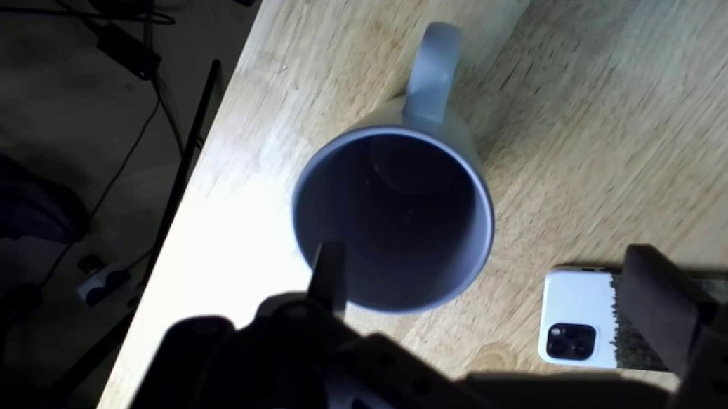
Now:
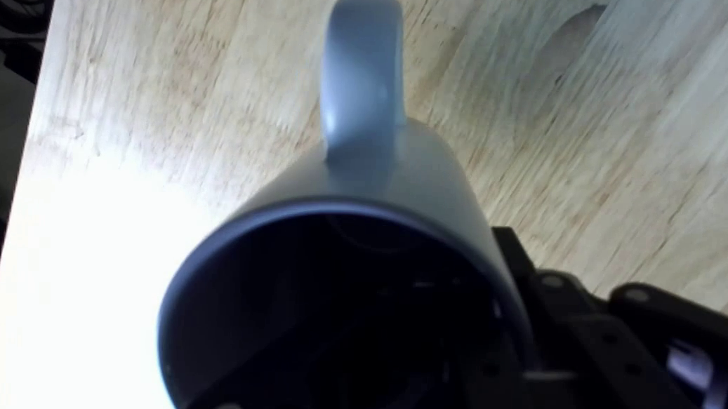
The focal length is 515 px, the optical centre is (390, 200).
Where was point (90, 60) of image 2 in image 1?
[305, 1]
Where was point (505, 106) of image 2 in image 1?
[679, 53]
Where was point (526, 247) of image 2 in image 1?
[682, 187]
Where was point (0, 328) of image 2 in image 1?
[173, 251]
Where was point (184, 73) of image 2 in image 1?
[389, 15]
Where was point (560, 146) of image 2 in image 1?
[726, 92]
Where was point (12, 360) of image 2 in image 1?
[179, 283]
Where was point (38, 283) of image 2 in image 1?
[217, 209]
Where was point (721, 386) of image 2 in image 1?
on the gripper
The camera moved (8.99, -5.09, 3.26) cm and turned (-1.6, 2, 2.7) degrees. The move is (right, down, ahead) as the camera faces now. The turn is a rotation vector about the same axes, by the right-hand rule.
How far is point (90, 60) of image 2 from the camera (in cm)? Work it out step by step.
Match in image 1: (305, 1)
Lens distortion: small
Corrected for the turn = (305, 1) rotated by (1.6, -2, -2.7) degrees = (276, -12)
Parallax in x = 276 - 90 = 186 px
Pixels from centre = 276 - 390 = -114 px
Depth = (focal length * move right - pixels from centre * move ahead) / parallax = (515 * 8.99 - (-114) * 3.26) / 186 = (4629.85 - (-371.64)) / 186 = 5001.49 / 186 = 26.9 cm
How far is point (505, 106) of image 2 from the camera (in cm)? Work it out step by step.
Match in image 1: (679, 53)
Lens distortion: small
Corrected for the turn = (679, 53) rotated by (1.6, -2, -2.7) degrees = (651, 27)
Parallax in x = 651 - 505 = 146 px
Pixels from centre = 651 - 390 = 261 px
Depth = (focal length * move right - pixels from centre * move ahead) / parallax = (515 * 8.99 - 261 * 3.26) / 146 = (4629.85 - 850.86) / 146 = 3778.99 / 146 = 25.9 cm
